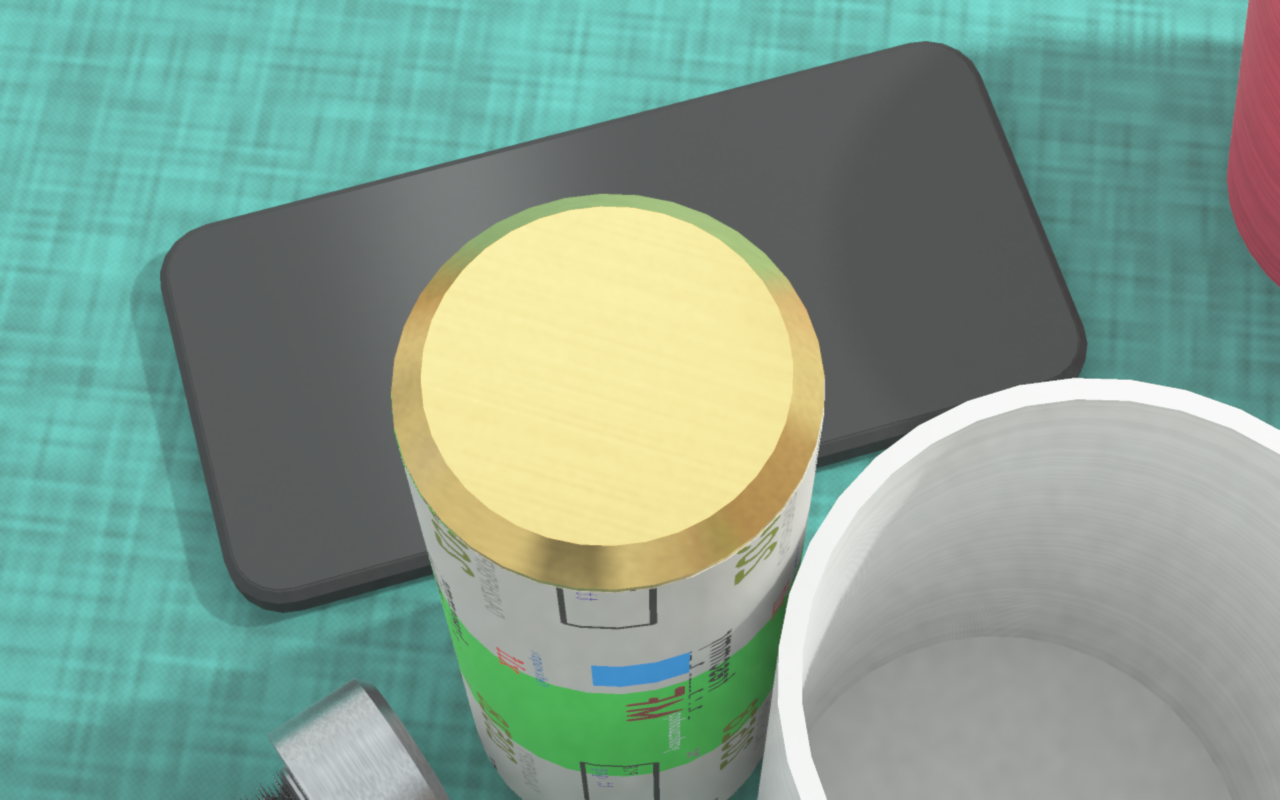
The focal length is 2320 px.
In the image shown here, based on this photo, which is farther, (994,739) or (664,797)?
(994,739)

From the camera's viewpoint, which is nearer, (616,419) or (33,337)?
(616,419)

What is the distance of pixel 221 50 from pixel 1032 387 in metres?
0.21

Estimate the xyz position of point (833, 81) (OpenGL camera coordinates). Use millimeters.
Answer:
(37, 61, -443)

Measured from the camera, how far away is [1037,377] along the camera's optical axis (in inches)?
16.43

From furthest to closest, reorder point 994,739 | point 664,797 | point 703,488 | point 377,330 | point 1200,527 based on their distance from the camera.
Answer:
point 377,330
point 994,739
point 664,797
point 1200,527
point 703,488

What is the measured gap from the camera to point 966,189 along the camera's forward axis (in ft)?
1.42

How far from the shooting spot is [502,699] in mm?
335

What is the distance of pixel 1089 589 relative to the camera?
374 millimetres

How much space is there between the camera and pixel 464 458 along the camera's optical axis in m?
0.28

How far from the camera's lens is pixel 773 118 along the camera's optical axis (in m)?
0.44

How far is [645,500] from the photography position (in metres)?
0.27

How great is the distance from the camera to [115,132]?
449 millimetres

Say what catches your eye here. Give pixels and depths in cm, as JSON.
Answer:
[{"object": "can", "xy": [613, 490], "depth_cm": 27.4}]

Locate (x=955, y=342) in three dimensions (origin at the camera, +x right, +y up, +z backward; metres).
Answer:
(0.057, 0.010, -0.420)

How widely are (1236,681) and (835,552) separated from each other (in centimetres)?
9.5

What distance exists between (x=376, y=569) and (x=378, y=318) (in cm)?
4.8

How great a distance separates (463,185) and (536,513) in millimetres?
171
